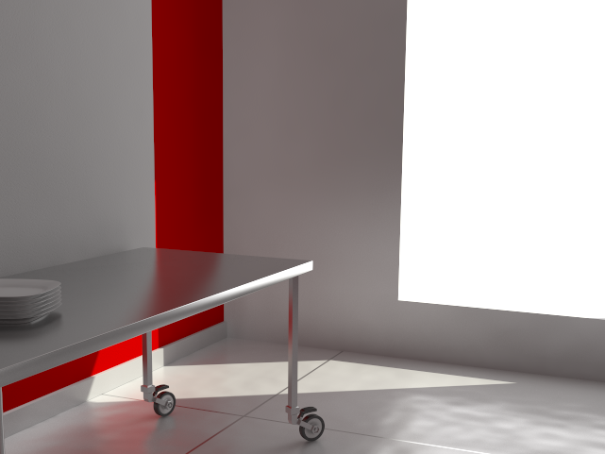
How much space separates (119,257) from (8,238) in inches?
17.0

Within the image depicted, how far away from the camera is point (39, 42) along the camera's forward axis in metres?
2.78

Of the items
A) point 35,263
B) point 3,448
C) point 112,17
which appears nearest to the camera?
point 3,448

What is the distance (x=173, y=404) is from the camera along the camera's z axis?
11.1ft

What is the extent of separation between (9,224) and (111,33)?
0.84 meters

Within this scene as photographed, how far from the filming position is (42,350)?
1.76 meters

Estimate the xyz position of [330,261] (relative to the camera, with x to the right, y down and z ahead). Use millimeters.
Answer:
(148, 182, 4338)

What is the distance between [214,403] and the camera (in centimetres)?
351

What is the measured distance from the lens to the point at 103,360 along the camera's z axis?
3.66 metres

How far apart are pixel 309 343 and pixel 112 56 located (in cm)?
194

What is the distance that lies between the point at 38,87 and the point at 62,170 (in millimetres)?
290

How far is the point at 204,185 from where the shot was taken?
172 inches

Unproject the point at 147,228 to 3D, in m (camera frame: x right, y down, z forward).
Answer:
(-0.62, 0.01, 3.39)

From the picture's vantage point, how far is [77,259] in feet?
9.85

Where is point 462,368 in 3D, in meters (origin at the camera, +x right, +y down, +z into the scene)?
(0.79, 0.70, 4.05)

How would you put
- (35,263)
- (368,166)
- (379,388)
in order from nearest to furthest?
(35,263) → (379,388) → (368,166)

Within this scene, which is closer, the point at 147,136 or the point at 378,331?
the point at 147,136

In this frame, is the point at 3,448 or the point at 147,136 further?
the point at 147,136

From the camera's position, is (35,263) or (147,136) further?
(147,136)

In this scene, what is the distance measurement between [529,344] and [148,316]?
2413 millimetres

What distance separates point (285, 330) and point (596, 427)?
1788 millimetres

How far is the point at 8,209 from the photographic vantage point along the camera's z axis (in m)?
2.69

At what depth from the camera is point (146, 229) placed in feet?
11.1
